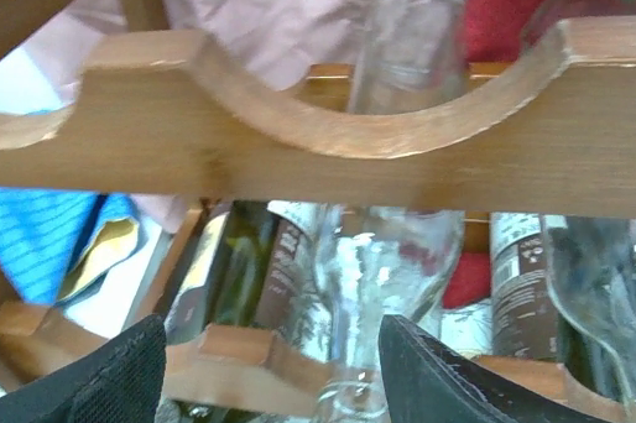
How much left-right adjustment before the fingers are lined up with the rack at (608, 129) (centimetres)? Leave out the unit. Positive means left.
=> -6.2
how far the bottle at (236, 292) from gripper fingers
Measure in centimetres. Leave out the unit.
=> 17.0
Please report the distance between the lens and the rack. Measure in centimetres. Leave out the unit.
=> 9.8
